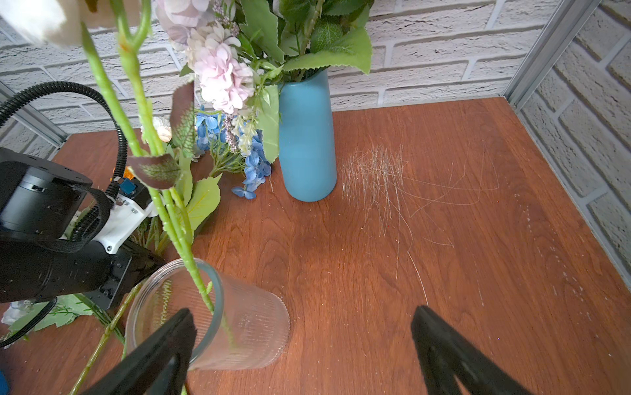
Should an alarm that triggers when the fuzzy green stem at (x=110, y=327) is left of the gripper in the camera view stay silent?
no
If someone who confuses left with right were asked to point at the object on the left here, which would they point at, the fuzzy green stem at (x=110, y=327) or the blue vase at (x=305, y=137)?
the blue vase
